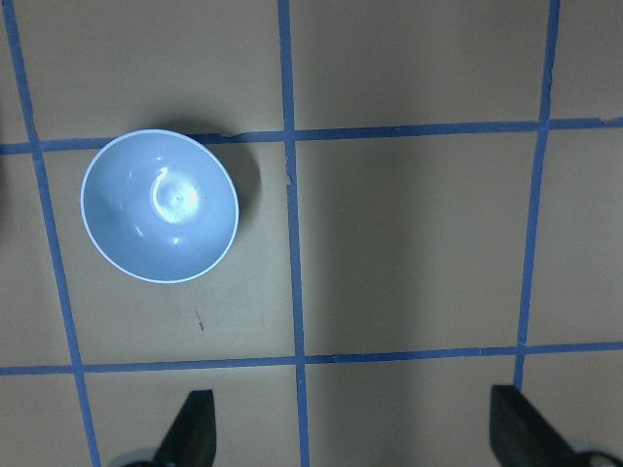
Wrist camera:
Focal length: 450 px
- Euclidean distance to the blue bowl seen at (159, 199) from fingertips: 33.6 centimeters
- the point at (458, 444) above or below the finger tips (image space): below
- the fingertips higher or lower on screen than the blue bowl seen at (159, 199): lower
